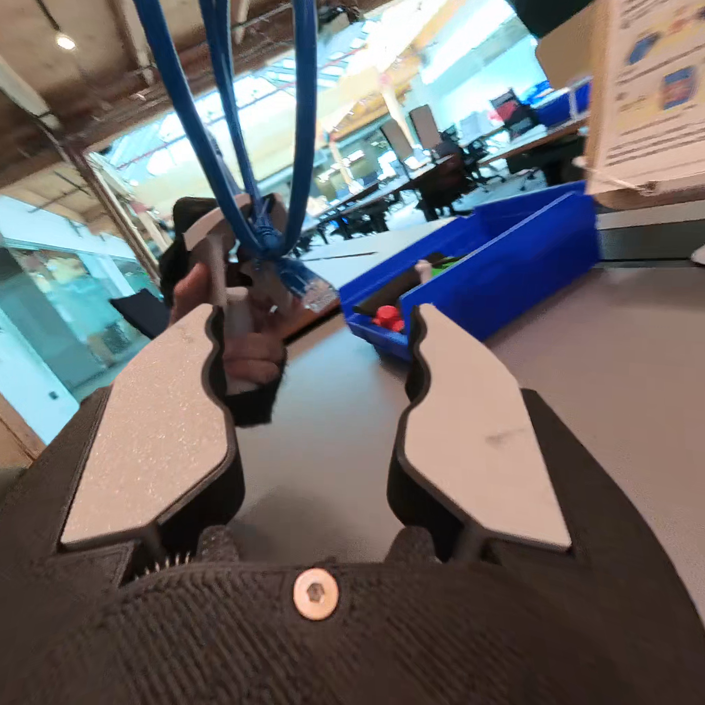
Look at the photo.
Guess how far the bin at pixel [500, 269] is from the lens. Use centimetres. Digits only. 44.0
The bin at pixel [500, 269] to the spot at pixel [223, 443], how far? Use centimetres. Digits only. 42.7
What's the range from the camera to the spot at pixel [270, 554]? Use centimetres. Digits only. 31.7
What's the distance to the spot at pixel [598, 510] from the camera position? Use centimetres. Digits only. 7.1
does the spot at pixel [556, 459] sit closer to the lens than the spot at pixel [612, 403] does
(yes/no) yes
